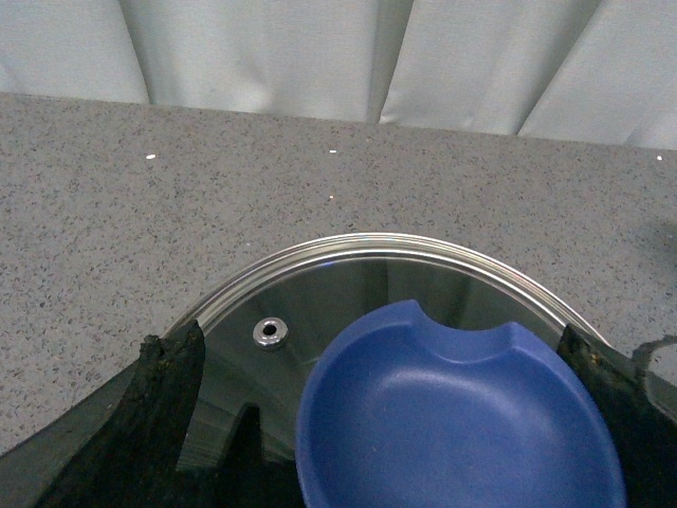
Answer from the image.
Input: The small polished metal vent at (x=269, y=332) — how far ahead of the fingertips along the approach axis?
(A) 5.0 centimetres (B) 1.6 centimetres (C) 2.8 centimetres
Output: A
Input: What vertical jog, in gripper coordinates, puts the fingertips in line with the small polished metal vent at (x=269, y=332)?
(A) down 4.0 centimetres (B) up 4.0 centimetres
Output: A
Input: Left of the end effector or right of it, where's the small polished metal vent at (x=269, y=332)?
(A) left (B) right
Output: A
